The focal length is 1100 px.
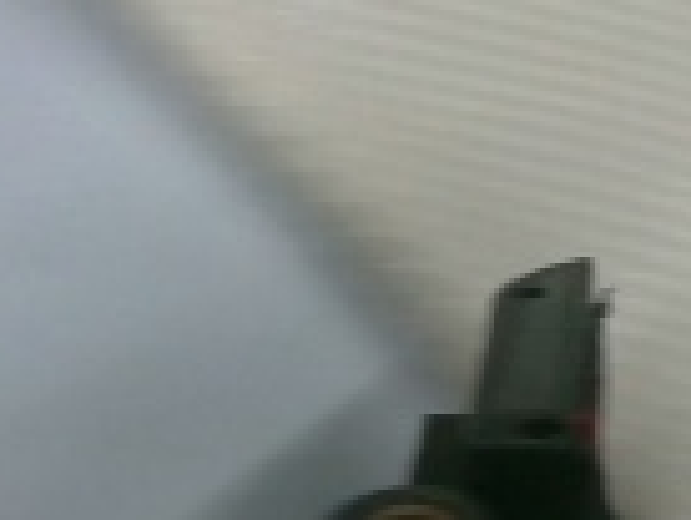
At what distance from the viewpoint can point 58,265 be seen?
0.485ft

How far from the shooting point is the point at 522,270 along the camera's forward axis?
0.144 meters

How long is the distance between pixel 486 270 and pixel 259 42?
0.149ft

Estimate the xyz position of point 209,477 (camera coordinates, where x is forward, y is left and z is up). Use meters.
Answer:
(0.135, 0.015, -0.026)

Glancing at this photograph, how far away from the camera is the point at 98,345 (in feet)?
0.468

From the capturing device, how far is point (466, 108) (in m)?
0.155

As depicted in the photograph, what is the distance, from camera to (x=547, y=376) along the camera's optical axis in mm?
86

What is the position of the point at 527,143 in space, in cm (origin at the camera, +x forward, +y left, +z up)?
(15.2, -2.6, 1.6)

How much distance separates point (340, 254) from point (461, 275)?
0.053 feet

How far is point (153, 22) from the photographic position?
162 millimetres

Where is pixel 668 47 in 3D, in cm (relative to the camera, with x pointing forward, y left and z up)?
(15.9, -4.8, 3.2)

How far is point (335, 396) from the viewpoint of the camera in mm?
139

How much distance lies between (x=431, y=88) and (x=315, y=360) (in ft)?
0.140

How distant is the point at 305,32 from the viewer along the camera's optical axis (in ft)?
0.523

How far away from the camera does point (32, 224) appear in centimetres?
15.0

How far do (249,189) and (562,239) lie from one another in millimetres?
42

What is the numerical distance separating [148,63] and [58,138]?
1.6 cm

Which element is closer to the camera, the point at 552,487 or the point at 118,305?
the point at 552,487

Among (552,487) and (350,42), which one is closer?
(552,487)

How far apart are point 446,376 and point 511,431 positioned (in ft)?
0.194

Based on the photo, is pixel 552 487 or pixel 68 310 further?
pixel 68 310
